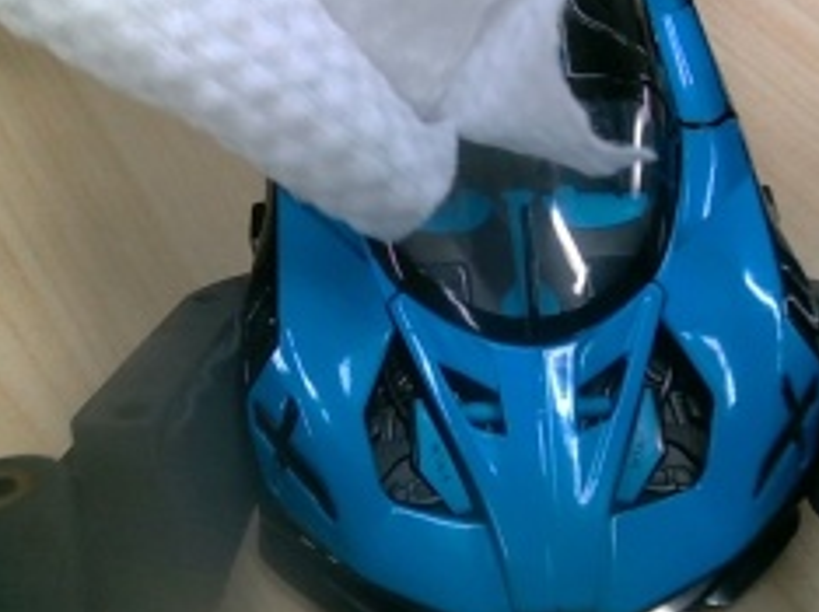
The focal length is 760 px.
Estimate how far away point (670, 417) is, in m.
0.07
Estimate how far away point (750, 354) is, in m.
0.07
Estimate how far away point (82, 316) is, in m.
0.11
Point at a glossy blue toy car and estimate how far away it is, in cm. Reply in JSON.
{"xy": [537, 372], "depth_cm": 7.2}
